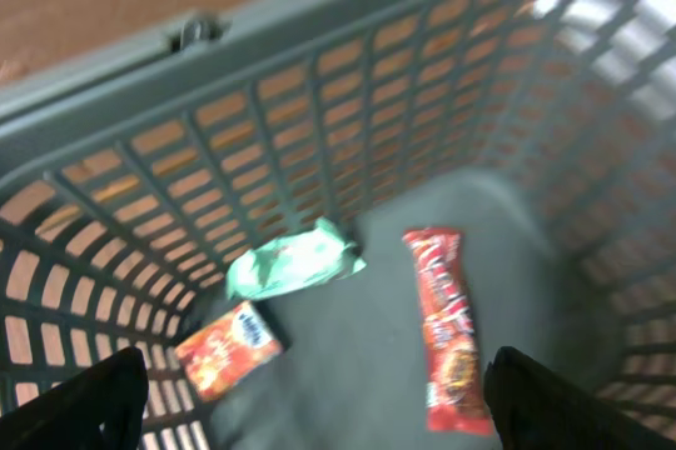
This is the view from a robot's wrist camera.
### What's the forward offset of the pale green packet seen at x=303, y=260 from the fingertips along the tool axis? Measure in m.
Moving straight along its axis, the tool tip reaches the level of the pale green packet seen at x=303, y=260 after 0.23 meters.

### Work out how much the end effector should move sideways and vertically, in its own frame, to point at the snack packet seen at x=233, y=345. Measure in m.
In the gripper's own frame, pointing the fingers straight at the snack packet seen at x=233, y=345 calls for a shift of 0.07 meters left and 0.17 meters down.

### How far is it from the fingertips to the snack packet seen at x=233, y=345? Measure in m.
The gap between the jaw tips and the snack packet seen at x=233, y=345 is about 0.26 meters.

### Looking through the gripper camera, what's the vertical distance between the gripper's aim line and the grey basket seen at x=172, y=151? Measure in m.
In tool coordinates, the vertical delta from the gripper's pointing axis to the grey basket is 0.01 meters up.

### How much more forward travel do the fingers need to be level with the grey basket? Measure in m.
Measured along the approach axis, the fingertips are short of the grey basket by 0.15 meters.

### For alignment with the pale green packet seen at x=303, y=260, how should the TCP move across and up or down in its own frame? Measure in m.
The alignment correction needed for the pale green packet seen at x=303, y=260 in the gripper's frame is 0.01 meters left and 0.11 meters down.

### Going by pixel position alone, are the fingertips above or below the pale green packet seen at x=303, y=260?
The fingertips appear below the pale green packet seen at x=303, y=260 in the photo.

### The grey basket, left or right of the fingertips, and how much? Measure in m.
Laterally, the grey basket lies away from the gripper tips by 0.08 meters left.

